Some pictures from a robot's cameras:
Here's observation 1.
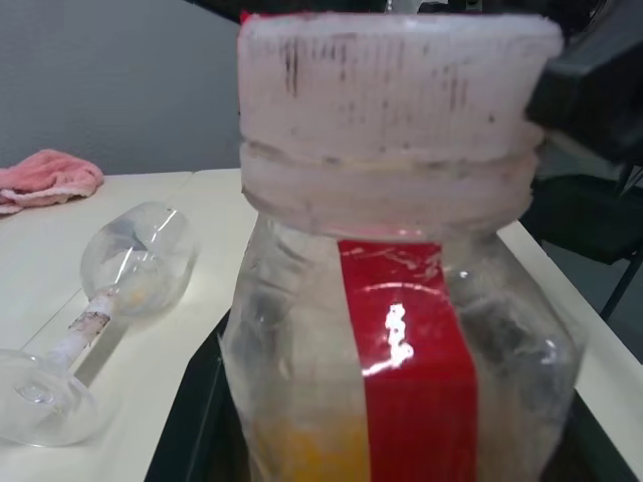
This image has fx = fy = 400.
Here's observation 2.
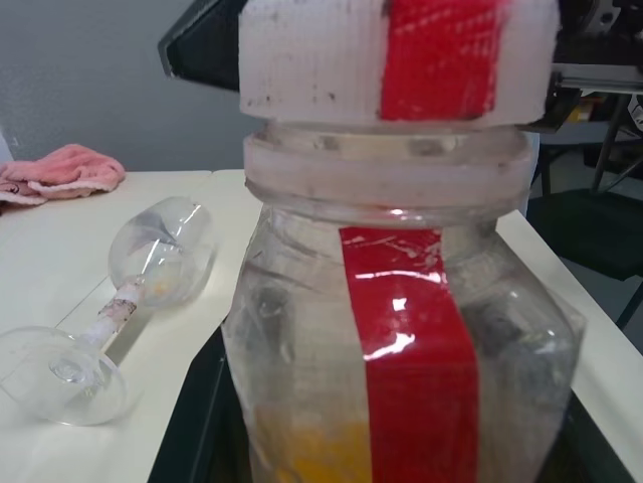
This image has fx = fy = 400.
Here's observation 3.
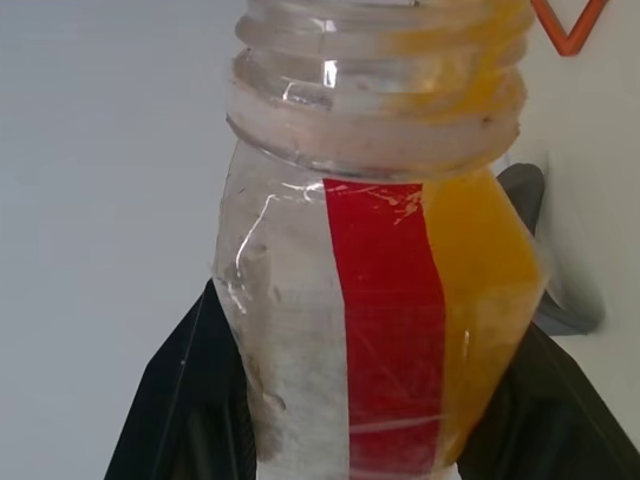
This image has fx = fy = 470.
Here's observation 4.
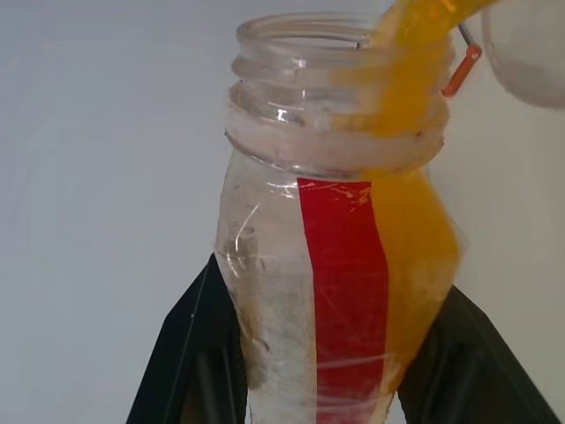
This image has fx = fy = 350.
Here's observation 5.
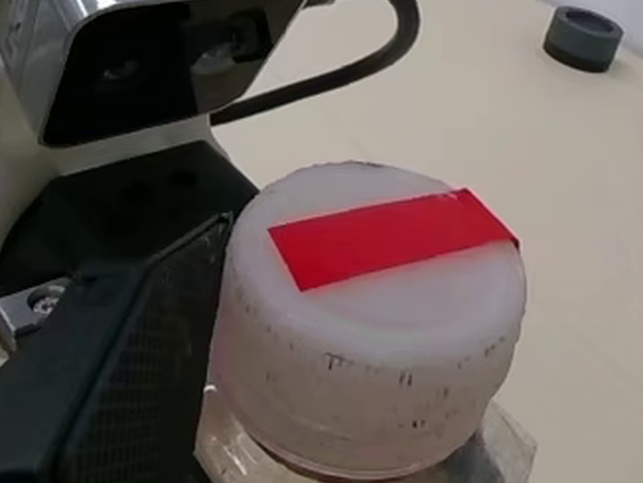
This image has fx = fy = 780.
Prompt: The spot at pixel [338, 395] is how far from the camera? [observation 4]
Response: 68 millimeters

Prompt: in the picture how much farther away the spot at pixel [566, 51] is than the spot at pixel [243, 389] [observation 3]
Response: 363 millimeters

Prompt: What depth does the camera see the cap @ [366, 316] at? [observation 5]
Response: 96 millimeters

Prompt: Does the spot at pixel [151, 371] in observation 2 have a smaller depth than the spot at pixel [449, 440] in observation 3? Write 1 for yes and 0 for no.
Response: 0

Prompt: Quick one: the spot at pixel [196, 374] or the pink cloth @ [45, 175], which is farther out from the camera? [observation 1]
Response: the pink cloth @ [45, 175]

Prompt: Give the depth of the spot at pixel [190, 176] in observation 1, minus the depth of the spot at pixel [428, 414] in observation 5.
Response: 495 millimeters

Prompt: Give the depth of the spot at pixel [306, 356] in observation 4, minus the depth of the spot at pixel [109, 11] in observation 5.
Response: -45 millimeters

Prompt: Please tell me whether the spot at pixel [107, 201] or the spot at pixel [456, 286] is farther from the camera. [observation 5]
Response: the spot at pixel [107, 201]

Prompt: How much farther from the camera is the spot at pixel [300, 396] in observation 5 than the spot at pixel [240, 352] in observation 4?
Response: 33 millimeters

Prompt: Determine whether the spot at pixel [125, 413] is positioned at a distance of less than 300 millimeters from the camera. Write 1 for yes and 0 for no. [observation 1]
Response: 1

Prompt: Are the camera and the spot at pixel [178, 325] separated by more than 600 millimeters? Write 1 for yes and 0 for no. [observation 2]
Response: 0

